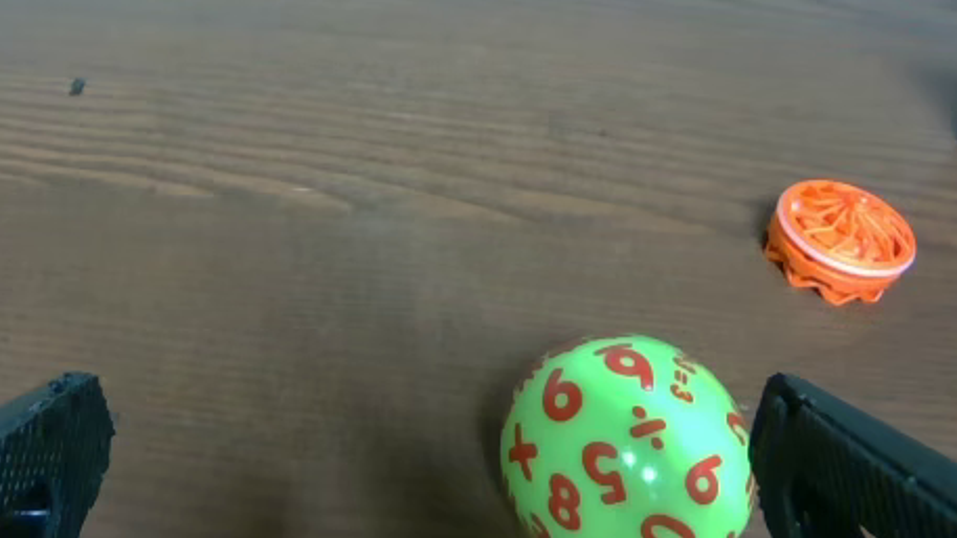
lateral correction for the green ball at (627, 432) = right
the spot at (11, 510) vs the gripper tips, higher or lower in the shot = lower
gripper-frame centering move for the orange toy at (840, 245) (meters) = 0.164 to the right, 0.070 down
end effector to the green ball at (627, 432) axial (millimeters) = 44
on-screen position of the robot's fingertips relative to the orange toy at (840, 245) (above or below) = below
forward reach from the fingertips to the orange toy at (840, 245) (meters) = 0.153
